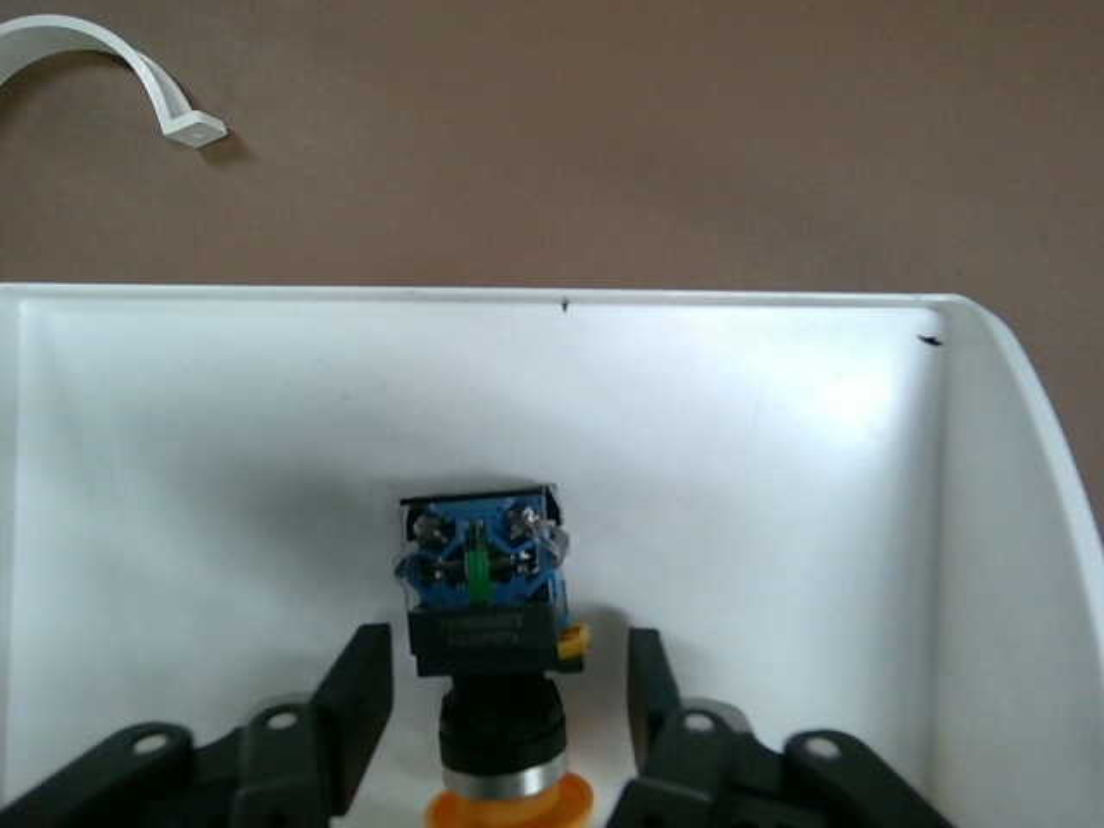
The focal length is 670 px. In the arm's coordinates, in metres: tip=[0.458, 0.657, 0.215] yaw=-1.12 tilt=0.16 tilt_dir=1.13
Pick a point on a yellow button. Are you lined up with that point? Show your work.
Yellow button: at (483, 604)
Going straight down, the gripper lands at: (512, 659)
Gap right in the picture ≈ -0.003 m
Gap up in the picture ≈ 0.018 m
Picture right, in the arm's axes = (cos(yaw), sin(yaw)) = (cos(-1.12), sin(-1.12)) = (0.436, -0.900)
Picture up, in the arm's axes = (-sin(yaw), cos(yaw)) = (0.900, 0.436)
Move = gap right × picture right + gap up × picture up = -0.003 × (0.436, -0.900) + 0.018 × (0.900, 0.436) = (0.015, 0.011) m
Goal = tip + move = (0.458, 0.657) + (0.015, 0.011) = (0.473, 0.668) m
Distance to move = √(0.015² + 0.011²) = 0.019 m
Lined up (within 0.02 m)? 0.019 < 0.02, so yes
